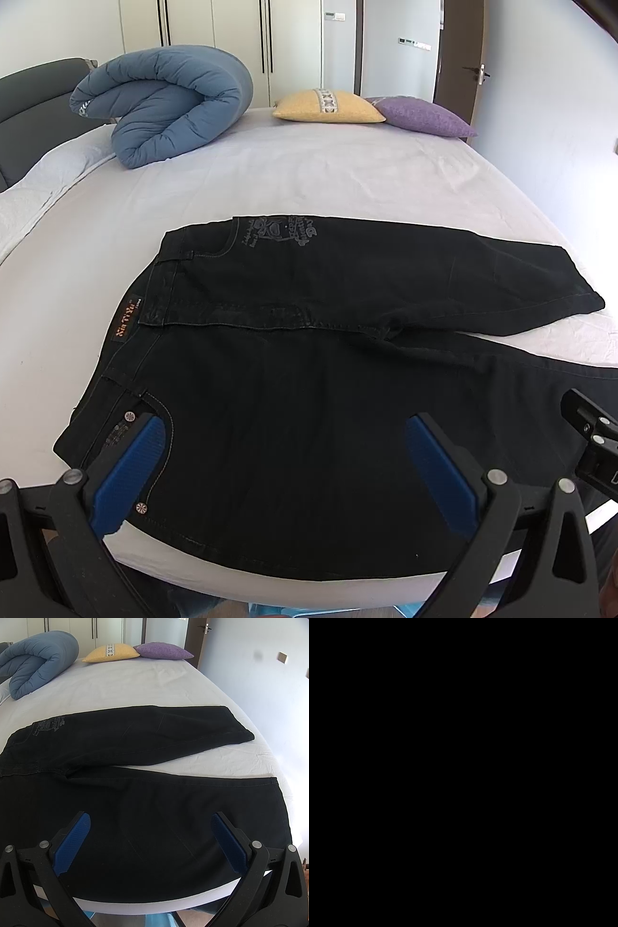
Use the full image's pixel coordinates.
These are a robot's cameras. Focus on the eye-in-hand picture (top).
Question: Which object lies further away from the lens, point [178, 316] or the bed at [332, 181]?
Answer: The bed at [332, 181]

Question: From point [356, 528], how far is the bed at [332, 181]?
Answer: 0.591 m

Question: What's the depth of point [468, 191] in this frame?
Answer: 0.601 m

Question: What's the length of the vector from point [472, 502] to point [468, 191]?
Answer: 0.735 m

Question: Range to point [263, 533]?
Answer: 0.165 m

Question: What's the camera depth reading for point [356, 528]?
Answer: 0.170 m

